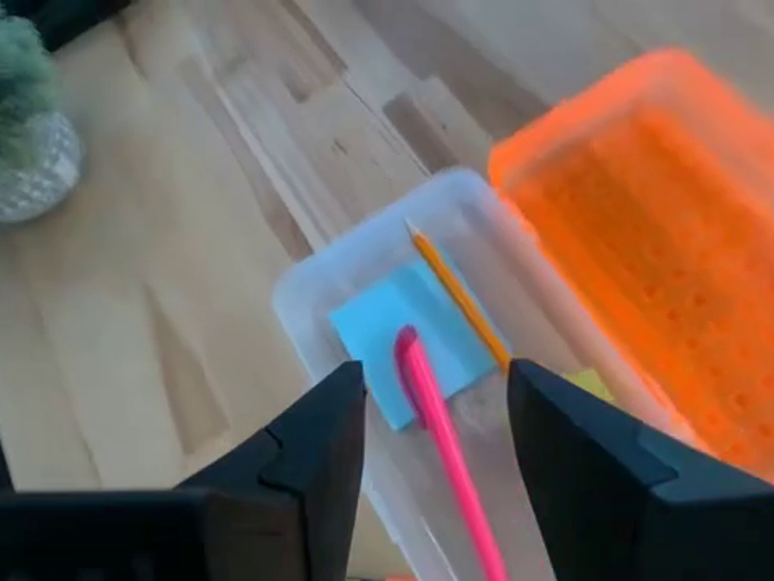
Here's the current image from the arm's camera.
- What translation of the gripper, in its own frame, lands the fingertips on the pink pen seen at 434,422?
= right 10 mm; down 100 mm; forward 132 mm
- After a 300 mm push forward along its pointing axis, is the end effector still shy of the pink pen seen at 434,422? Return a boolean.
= false
